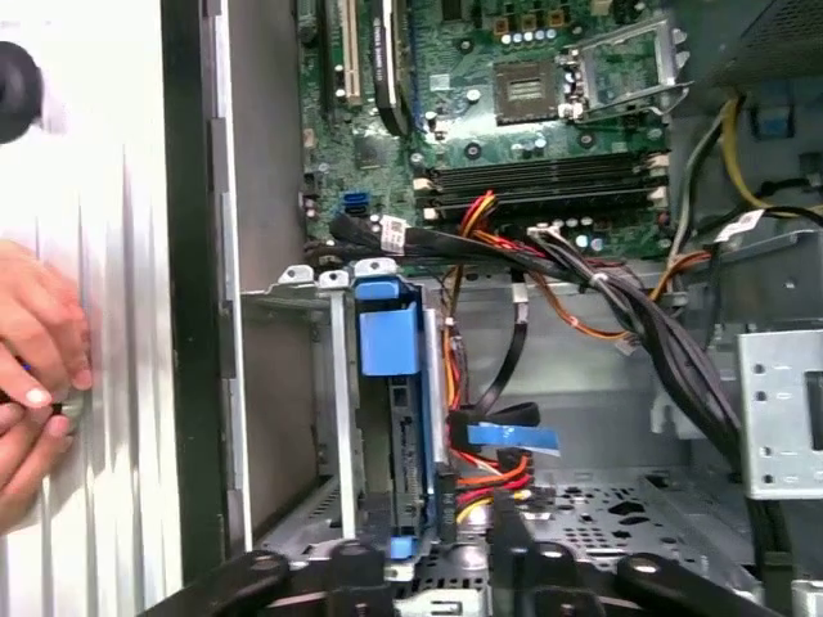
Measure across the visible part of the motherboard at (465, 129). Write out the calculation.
True span: about 24.6 cm
Endpoints: (302, 129), (665, 129)
Span in pixels = 665 - 302 = 363 px
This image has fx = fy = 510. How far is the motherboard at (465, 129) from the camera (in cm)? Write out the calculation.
Depth = focal length * true span / span in pixels = 510 * 24.6 / 363 = 34.6 cm
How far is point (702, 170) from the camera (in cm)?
32.9
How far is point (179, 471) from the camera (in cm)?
20.2
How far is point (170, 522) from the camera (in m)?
0.387
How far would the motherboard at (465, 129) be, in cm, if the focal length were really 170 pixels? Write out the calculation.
Depth = focal length * true span / span in pixels = 170 * 24.6 / 363 = 11.5 cm
